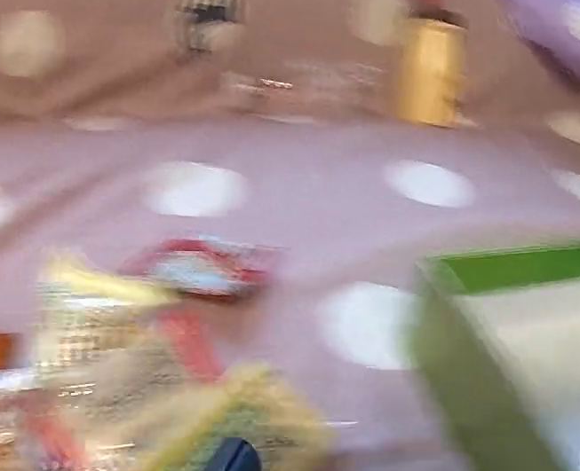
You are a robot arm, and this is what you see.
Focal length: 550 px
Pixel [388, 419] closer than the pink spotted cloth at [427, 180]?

Yes

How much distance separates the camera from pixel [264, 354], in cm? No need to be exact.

30

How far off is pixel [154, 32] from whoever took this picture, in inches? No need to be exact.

21

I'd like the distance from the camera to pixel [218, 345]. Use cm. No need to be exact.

31

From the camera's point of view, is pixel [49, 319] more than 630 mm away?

No

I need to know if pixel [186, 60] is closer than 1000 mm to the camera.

Yes

